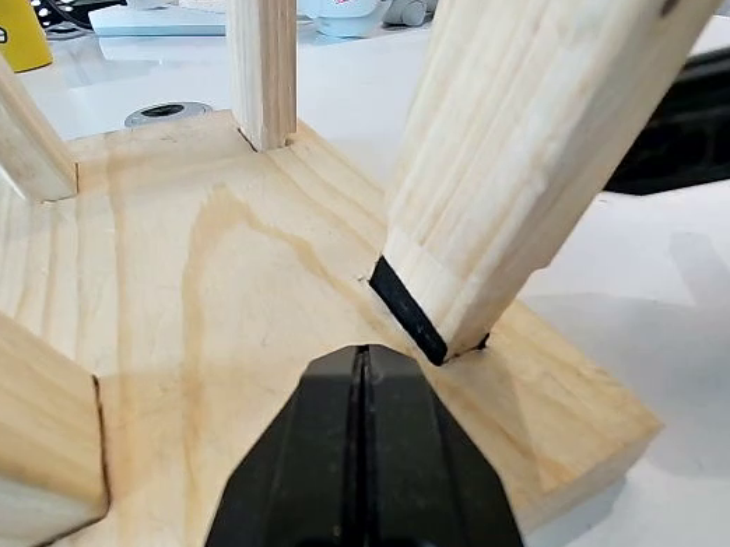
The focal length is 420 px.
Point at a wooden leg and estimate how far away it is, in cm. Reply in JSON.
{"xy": [555, 58], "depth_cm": 6.1}
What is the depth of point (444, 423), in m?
0.07
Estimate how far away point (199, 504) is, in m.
0.08
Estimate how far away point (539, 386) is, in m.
0.10
